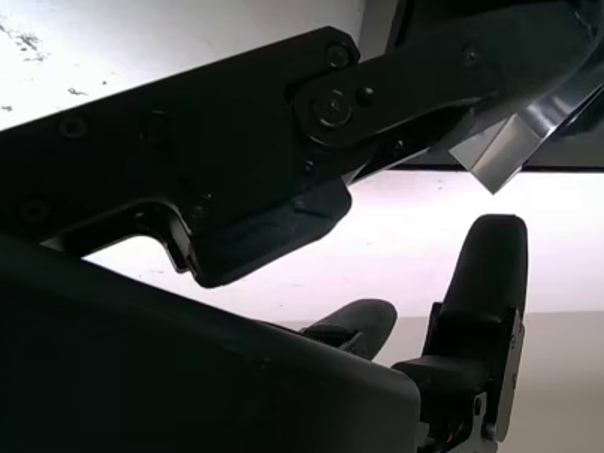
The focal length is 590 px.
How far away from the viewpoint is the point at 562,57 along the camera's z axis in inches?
4.08

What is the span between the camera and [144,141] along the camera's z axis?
81 mm

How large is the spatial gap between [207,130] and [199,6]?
0.10 m

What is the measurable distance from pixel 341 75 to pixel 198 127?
0.02 meters

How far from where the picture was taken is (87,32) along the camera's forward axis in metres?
0.18

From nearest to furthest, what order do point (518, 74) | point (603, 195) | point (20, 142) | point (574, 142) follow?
point (20, 142), point (518, 74), point (574, 142), point (603, 195)

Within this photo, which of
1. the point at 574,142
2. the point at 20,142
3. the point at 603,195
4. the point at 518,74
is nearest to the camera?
the point at 20,142

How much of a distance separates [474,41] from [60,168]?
0.222 ft

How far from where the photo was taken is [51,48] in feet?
0.63

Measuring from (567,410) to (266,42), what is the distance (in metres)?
0.77

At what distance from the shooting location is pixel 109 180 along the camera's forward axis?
0.08 m

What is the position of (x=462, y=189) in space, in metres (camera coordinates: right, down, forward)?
(0.084, -0.019, 0.299)

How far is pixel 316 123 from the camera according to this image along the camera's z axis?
0.09 m

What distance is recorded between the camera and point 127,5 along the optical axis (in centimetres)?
17.1

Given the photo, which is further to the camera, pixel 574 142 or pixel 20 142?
pixel 574 142

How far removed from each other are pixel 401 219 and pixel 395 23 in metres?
0.23

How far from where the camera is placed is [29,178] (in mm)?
76

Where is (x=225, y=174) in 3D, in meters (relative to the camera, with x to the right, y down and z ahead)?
(-0.010, -0.007, 0.084)

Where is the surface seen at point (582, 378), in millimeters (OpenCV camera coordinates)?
(390, 213, 774)

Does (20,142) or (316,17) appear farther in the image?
(316,17)

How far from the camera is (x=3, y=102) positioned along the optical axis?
0.22 m
